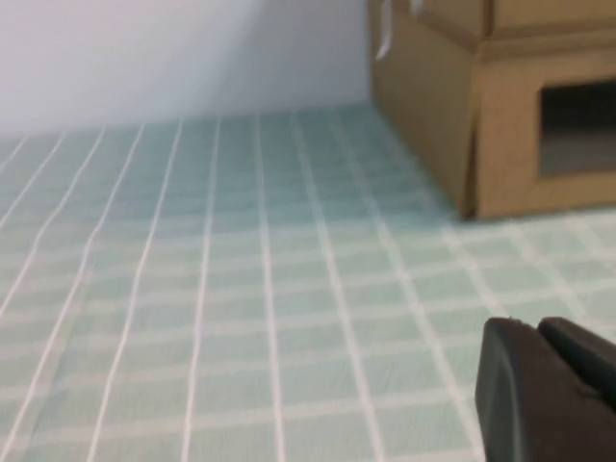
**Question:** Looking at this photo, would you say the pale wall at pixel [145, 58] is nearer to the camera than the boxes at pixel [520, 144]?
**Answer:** No.

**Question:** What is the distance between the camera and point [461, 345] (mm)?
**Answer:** 336 mm.

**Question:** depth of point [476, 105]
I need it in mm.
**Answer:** 414 mm.

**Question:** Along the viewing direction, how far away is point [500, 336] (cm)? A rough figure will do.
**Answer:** 11 cm.

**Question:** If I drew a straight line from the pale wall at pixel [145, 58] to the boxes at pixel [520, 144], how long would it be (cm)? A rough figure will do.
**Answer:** 44 cm.

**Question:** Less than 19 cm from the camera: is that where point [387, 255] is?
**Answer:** No.

